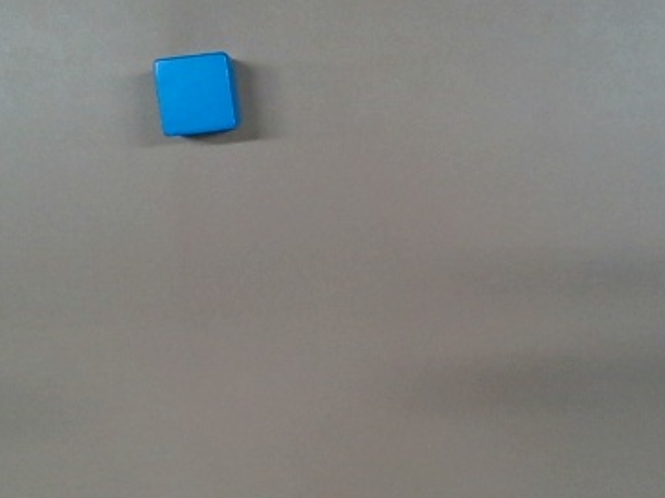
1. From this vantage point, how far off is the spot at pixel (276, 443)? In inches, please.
22.4 inches
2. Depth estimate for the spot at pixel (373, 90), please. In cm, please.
52.4 centimetres
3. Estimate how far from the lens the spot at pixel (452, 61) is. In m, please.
0.522 metres
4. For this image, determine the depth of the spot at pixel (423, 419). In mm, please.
570 millimetres
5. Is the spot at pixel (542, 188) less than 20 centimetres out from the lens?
no
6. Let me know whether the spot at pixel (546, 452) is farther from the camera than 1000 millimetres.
no
